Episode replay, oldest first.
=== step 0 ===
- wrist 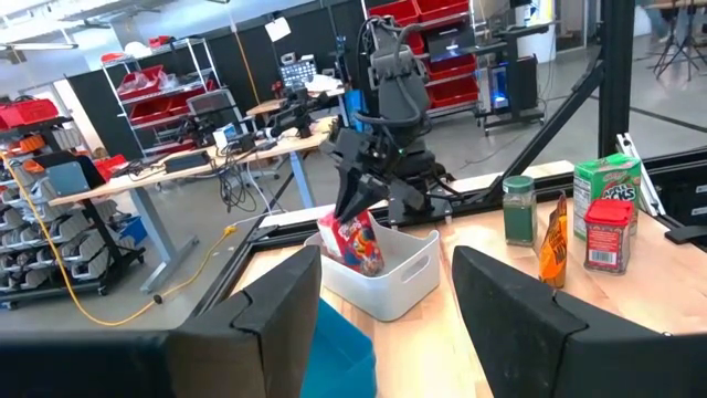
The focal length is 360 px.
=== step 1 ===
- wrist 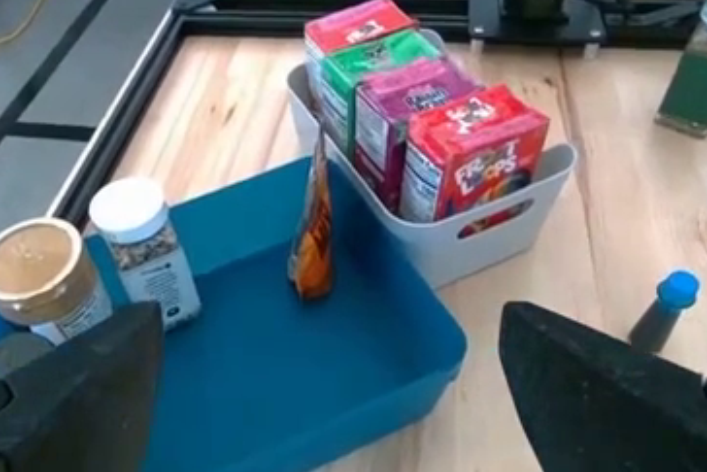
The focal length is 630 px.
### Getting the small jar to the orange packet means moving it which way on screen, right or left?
Right

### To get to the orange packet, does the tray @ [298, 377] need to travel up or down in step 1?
Up

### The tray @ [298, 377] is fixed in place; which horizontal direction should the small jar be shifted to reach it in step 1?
Right

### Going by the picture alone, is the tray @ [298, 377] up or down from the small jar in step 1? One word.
Down

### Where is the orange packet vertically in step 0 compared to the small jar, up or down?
Down

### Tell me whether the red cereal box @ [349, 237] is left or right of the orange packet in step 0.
Left

